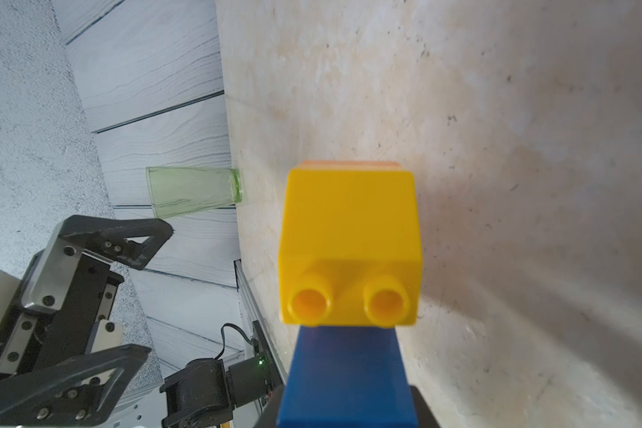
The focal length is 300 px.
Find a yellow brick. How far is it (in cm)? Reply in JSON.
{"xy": [350, 253], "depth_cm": 7.6}
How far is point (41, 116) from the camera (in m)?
0.539
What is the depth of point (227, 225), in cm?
67.7
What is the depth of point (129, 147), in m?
0.586
